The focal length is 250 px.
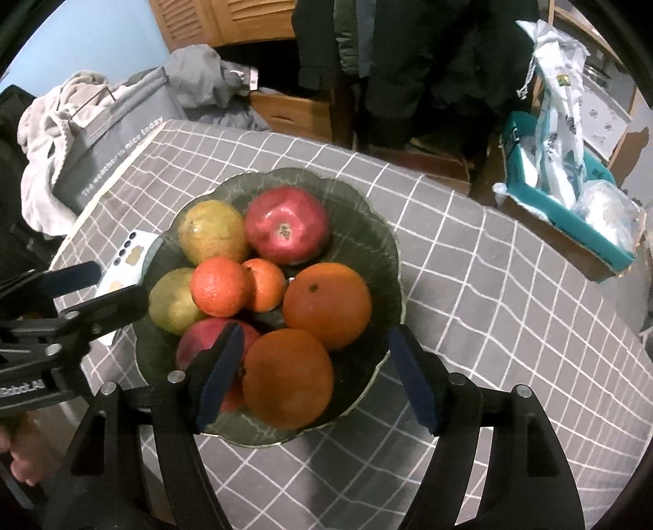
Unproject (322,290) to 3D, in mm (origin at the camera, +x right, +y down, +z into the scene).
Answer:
(4, 18, 167)

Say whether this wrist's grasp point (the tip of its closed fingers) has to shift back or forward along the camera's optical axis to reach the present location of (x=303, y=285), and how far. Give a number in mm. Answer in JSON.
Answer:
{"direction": "forward", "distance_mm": 47}

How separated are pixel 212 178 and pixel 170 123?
21.9cm

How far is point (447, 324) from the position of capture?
6.97 inches

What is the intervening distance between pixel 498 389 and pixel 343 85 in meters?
0.58

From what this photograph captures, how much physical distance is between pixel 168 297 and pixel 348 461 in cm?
19.1

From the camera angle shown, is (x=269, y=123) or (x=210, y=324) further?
(x=269, y=123)

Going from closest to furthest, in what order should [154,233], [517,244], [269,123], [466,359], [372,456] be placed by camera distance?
[372,456], [466,359], [517,244], [154,233], [269,123]

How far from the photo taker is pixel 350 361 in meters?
0.17

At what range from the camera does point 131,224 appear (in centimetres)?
30.5

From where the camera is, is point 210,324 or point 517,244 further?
point 517,244

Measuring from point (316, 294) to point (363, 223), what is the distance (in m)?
0.08

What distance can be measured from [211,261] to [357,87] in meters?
0.50

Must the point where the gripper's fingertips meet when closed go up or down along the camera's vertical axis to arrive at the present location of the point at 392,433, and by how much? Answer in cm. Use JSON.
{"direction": "down", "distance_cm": 8.5}

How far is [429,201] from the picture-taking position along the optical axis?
23.3 centimetres

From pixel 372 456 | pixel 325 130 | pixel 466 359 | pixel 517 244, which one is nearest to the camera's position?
pixel 372 456

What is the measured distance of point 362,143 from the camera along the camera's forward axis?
0.73 meters

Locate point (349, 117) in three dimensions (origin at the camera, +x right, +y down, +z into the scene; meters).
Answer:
(0.106, -0.456, 0.687)

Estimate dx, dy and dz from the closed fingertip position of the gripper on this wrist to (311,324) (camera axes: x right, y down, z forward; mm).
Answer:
(-4, 4, 33)

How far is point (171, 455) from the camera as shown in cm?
4.0

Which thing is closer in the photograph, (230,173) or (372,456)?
(372,456)

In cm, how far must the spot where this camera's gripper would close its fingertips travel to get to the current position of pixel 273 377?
3.4

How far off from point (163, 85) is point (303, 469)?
64.1cm

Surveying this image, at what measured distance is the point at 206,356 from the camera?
0.08 metres

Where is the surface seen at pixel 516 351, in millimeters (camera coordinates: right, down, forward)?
(182, 79, 163)

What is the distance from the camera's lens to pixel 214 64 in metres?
0.51

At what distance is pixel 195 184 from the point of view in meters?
0.32
